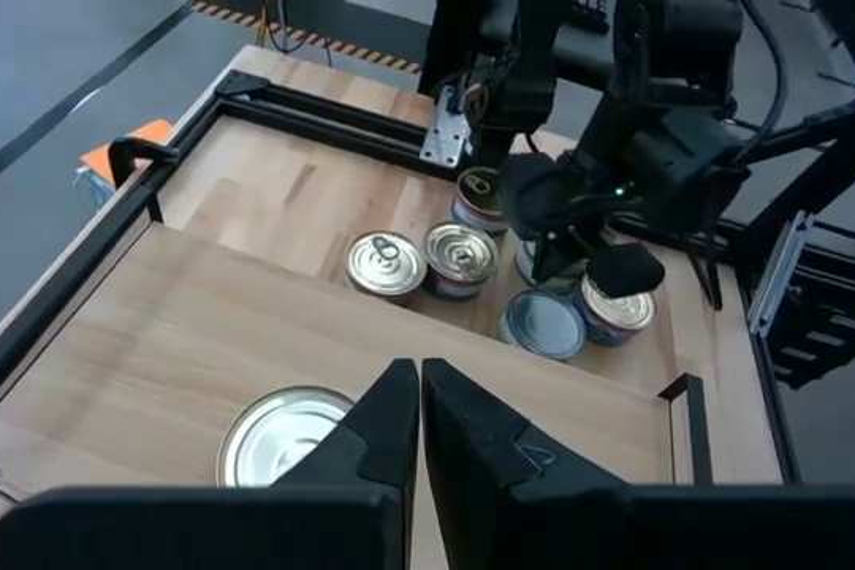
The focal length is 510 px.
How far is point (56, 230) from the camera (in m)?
1.570
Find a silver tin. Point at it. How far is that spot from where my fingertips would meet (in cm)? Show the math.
Where the fingertips would meet: pixel (420, 379), depth ≈ 11.0 cm
Silver tin: pixel (543, 330), depth ≈ 52.9 cm
Ahead = object depth - fingertip depth = 52.9 - 11.0 = 41.9 cm
Right of the fingertips ≈ 16.6 cm
Down from the fingertips ≈ 2.3 cm
Distance = sqrt(ahead^2 + right^2 + down^2) = sqrt(41.9^2 + 16.6^2 + 2.3^2) = 45.1 cm
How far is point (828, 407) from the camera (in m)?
1.572
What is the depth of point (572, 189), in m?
0.437
